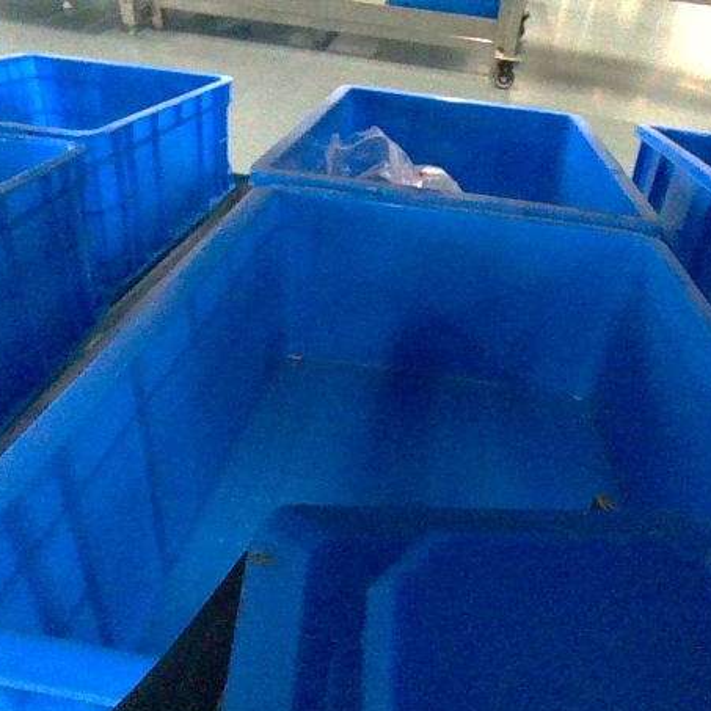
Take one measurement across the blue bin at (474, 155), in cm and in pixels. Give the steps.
Real span ≈ 34.8 cm
Edge pixels: (291, 133), (627, 175)
Span in the image = √((627 - 291)² + (175 - 133)²) = 339 px
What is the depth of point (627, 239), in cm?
50.3
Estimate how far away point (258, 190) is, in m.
0.506
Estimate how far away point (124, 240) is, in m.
0.681
